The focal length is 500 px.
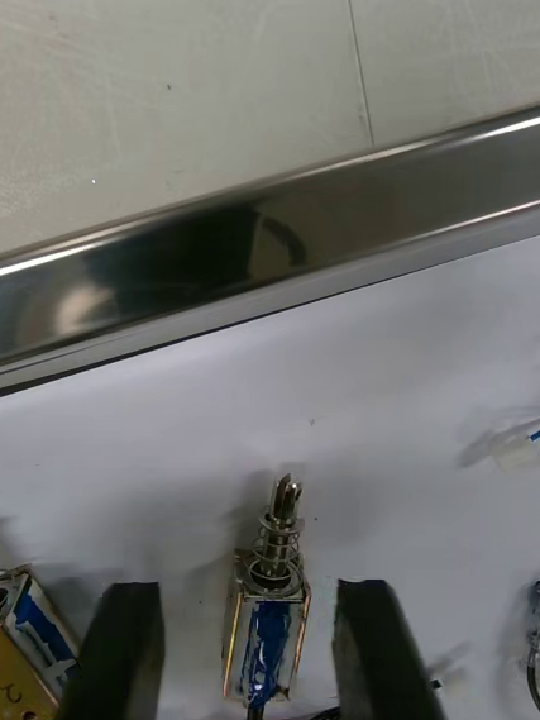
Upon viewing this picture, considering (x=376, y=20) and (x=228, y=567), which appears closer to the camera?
(x=376, y=20)

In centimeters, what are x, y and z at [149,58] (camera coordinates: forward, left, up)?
(7.7, 1.9, 4.8)

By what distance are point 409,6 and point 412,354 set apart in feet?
0.20

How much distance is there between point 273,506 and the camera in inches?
4.07

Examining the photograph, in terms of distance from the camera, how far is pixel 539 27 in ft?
0.29

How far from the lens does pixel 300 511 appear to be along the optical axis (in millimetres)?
109

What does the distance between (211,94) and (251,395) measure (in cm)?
5.3

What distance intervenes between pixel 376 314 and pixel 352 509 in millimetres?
45

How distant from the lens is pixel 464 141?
0.200 ft

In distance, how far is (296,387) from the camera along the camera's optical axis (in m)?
0.10

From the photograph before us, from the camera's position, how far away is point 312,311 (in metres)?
0.10

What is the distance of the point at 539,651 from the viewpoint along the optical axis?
0.13 m

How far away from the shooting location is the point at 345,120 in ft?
0.28

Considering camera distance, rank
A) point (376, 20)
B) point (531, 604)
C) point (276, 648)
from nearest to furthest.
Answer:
point (376, 20) < point (276, 648) < point (531, 604)

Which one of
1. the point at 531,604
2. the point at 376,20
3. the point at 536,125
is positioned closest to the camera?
the point at 536,125

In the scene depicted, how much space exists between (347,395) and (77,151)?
66mm

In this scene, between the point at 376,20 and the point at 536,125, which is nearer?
the point at 536,125

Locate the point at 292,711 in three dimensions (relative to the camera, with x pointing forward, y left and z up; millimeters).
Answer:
(130, -6, -93)

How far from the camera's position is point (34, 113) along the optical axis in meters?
0.08

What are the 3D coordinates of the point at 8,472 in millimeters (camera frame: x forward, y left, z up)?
(93, 50, -22)

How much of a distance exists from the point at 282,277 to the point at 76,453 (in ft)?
0.19

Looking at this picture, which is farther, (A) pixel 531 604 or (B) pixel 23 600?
(A) pixel 531 604

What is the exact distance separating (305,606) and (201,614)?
27 mm
